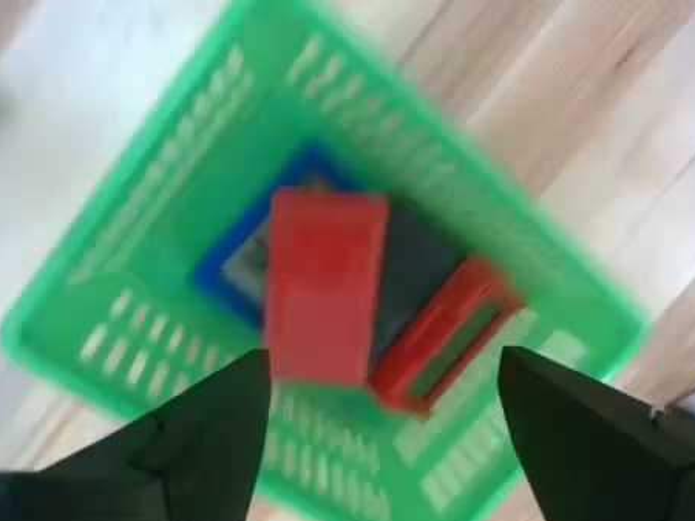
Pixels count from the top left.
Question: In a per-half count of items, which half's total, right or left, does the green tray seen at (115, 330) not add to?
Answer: Right

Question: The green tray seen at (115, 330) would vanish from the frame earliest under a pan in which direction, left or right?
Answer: Right

